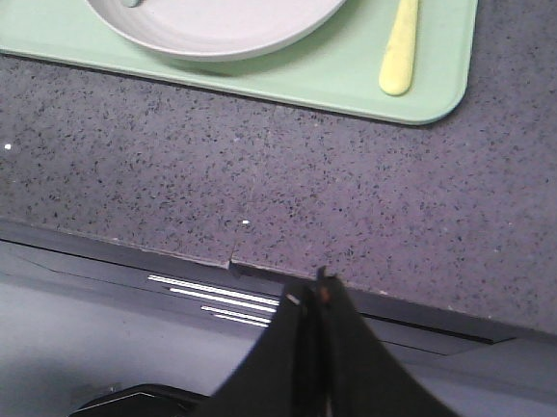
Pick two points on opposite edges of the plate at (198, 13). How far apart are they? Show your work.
Actual size ≈ 16.4 cm
Edges: (97, 14), (331, 14)
Apparent size = 331 − 97 = 234 px
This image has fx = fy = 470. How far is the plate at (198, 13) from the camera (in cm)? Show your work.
Distance = focal length × actual size / apparent size = 470 × 16.4 / 234 = 32.9 cm
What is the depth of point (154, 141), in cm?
33.0
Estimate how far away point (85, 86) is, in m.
0.349
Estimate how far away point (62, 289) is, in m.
1.128
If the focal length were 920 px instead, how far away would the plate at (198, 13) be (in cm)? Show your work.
Distance = focal length × actual size / apparent size = 920 × 16.4 / 234 = 64.5 cm
